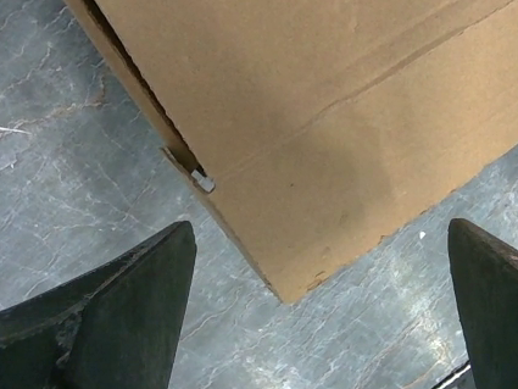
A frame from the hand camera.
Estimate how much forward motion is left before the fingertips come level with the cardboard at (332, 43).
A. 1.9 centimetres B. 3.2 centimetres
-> B
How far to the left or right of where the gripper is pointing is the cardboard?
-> 0.5 centimetres to the right
